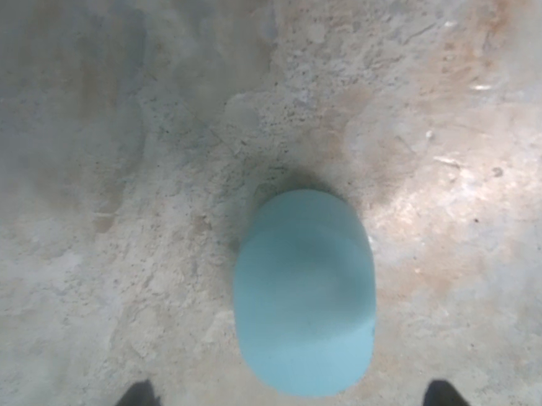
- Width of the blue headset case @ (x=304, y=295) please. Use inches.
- 1.6 in
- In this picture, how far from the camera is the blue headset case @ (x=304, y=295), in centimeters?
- 11.6 cm
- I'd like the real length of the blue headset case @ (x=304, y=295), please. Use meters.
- 0.062 m
